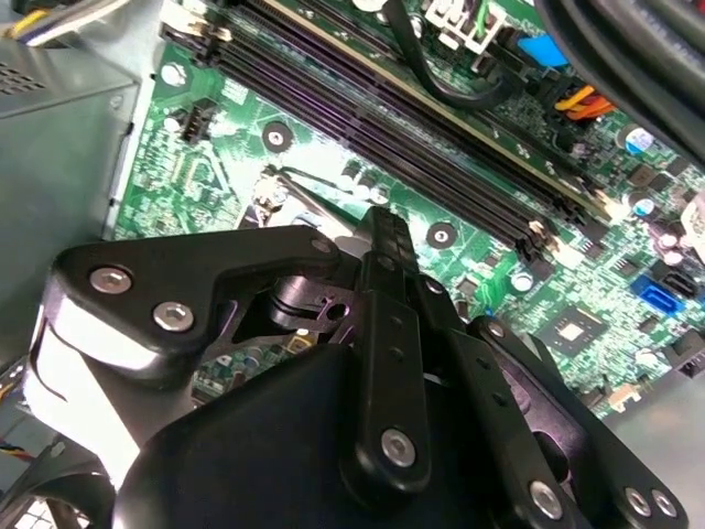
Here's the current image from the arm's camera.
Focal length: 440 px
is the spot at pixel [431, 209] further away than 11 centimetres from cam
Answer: yes
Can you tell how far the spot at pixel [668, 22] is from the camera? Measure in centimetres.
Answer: Maybe 8 centimetres.
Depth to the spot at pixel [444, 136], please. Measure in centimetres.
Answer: Approximately 15 centimetres.
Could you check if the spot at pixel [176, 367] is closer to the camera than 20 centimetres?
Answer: yes
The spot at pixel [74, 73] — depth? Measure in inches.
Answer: 6 inches.
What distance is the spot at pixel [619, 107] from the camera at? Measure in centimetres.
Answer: 9 centimetres, roughly.
